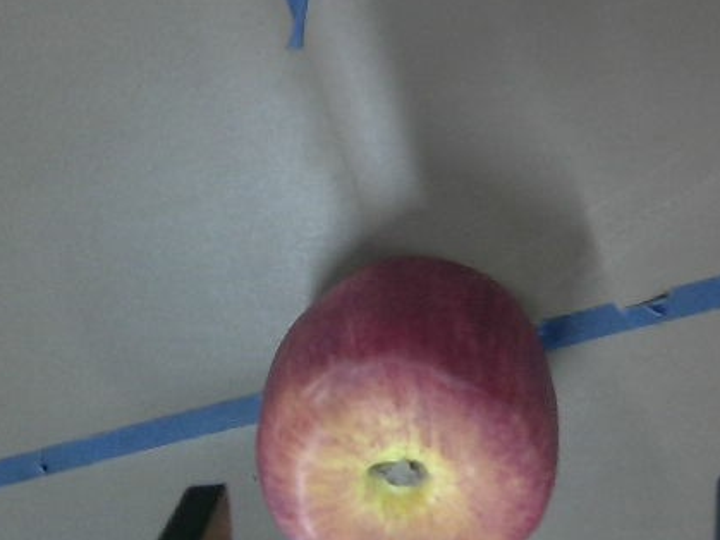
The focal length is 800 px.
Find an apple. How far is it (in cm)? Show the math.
Pixel: (408, 434)
Edges: (260, 423), (557, 423)
Span in the image = 557 - 260 = 297 px
True span: about 7.0 cm
Distance = focal length * true span / span in the image = 800 * 7.0 / 297 = 18.9 cm
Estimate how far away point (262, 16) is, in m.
0.205
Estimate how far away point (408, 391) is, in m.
0.177
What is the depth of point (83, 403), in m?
0.252
